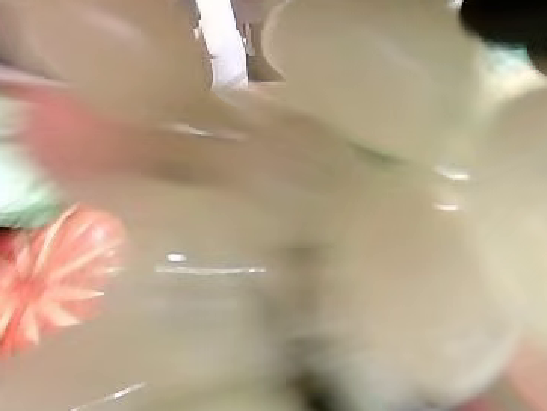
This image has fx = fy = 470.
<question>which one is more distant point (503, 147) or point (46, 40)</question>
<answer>point (46, 40)</answer>
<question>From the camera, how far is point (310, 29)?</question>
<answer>80 mm</answer>
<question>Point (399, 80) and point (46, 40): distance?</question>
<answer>70 mm</answer>
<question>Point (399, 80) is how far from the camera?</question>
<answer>78 mm</answer>
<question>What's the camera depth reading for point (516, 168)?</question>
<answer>75 mm</answer>
